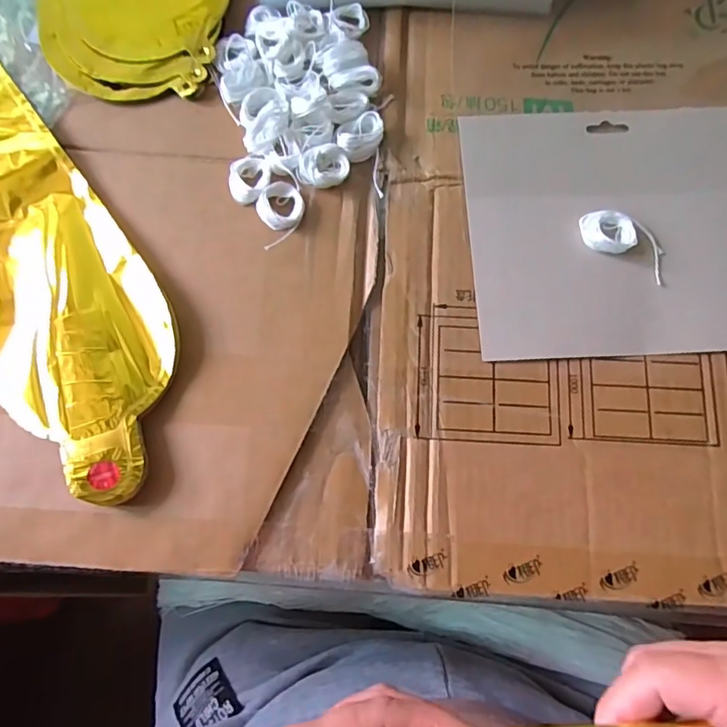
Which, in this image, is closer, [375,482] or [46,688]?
[375,482]

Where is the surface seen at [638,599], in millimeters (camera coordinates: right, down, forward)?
(146, 125, 285)

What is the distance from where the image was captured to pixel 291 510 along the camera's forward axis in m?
0.295

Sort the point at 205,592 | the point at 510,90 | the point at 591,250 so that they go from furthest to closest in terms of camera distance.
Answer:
the point at 205,592
the point at 510,90
the point at 591,250

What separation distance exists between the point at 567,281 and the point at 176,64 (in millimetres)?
296

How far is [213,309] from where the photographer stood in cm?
32.0

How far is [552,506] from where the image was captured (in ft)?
0.972

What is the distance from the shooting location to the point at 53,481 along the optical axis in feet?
0.958

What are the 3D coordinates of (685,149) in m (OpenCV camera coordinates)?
(0.209, -0.139, 0.348)

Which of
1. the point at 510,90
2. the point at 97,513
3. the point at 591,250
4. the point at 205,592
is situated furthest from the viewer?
the point at 205,592

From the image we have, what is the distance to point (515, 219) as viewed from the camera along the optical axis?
33.6 cm

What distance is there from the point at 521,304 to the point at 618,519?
0.132m

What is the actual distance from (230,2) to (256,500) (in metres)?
0.341

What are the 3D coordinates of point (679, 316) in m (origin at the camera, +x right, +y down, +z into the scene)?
(0.189, -0.028, 0.320)

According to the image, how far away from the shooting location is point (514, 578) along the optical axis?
0.942ft

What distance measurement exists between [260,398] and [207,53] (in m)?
0.243

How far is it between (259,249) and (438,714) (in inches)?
10.32

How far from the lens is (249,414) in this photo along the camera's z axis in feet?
0.995

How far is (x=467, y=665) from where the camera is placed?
15.65 inches

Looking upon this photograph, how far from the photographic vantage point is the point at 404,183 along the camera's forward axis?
344 mm

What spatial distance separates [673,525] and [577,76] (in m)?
0.291

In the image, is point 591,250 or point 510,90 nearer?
point 591,250

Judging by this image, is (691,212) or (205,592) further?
(205,592)
